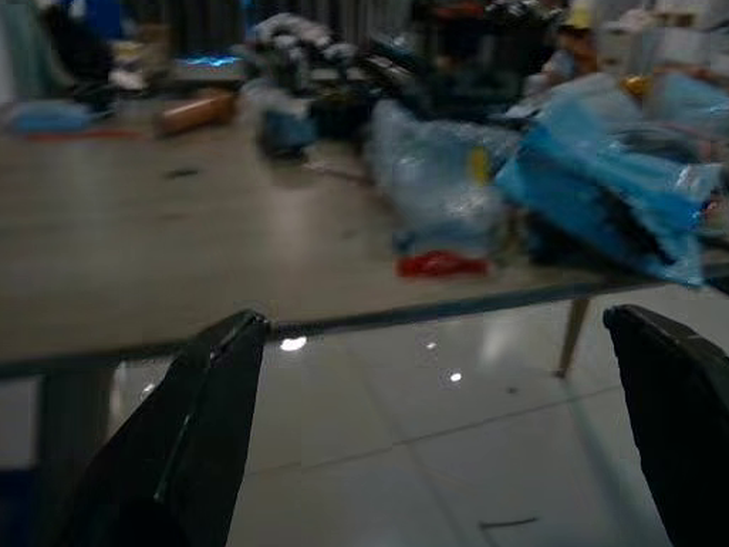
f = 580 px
How far away from the viewer does the surface at (652, 78) sit?
1) 85.1cm
2) 45.0cm
1
Which is nearer to us in this shot, the surface at (43, 130) or the surface at (404, 253)?
1) the surface at (404, 253)
2) the surface at (43, 130)
1
How far off is the surface at (155, 414) from whoever took this picture?
1) 3.5cm
2) 7.6cm
3) 1.6cm
4) 0.7cm
2
I need to know: is the surface at (481, 269) over 30cm from the camera?
1) No
2) Yes
2
What depth does the camera see the surface at (691, 264) at?
1) 20.4cm
2) 30.3cm
3) 44.9cm
3
